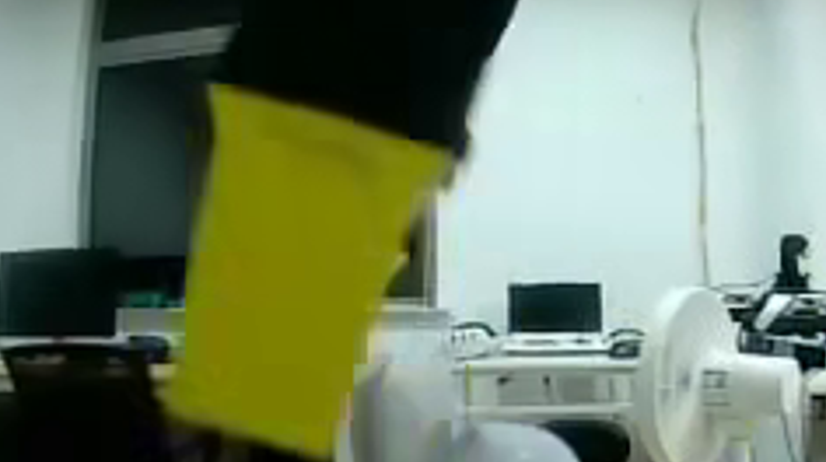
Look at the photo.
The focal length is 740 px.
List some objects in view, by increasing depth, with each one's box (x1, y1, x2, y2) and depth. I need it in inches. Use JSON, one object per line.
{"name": "black computer monitor", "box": [508, 284, 602, 332], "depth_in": 105.9}
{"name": "black computer monitor", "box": [112, 256, 189, 308], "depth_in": 116.8}

